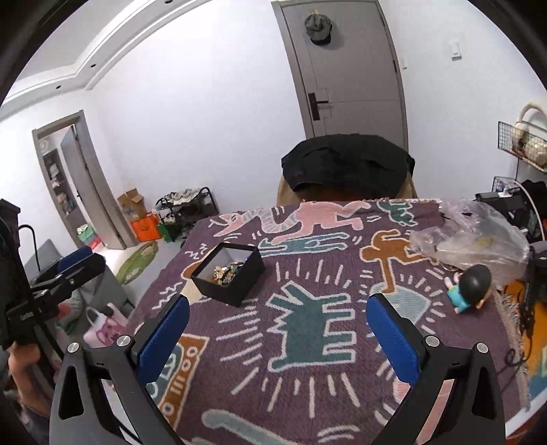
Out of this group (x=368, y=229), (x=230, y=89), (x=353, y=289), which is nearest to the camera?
(x=353, y=289)

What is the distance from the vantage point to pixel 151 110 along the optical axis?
1.574 metres

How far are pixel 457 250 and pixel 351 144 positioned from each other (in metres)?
0.563

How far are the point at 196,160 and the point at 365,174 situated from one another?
1.718 meters

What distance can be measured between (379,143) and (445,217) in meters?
0.369

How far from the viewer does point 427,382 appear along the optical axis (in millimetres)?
42

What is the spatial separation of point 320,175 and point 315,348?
1.900 ft

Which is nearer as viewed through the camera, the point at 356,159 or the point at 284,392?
the point at 284,392

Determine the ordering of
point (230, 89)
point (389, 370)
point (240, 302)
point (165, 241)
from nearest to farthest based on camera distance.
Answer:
point (389, 370)
point (240, 302)
point (230, 89)
point (165, 241)

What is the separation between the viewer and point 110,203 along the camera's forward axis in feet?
6.884

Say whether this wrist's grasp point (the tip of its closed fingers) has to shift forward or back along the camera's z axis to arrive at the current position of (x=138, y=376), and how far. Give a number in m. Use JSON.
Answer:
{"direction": "back", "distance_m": 0.076}

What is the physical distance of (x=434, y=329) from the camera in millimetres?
236

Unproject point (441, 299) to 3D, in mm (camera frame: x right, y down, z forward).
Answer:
(288, 111, 272)

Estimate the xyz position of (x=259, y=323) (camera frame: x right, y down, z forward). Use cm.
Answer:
(-2.9, 15.1, 34.1)

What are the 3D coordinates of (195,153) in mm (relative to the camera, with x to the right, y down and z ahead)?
(-795, -800, 1825)

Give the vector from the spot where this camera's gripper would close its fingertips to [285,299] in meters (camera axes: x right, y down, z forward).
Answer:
(0.015, 0.079, 0.244)

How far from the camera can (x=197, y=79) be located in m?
1.386

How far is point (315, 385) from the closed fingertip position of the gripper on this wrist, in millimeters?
201

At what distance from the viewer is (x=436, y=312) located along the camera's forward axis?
0.846 ft

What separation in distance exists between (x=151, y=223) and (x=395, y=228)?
2.626 metres

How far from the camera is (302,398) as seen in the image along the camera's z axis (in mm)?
218

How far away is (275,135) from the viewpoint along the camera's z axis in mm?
1640

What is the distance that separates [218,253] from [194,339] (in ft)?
0.666

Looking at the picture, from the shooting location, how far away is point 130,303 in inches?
55.58

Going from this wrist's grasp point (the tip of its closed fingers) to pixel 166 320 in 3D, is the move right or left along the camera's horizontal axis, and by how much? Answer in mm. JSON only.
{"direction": "left", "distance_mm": 52}

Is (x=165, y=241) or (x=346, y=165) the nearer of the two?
(x=346, y=165)
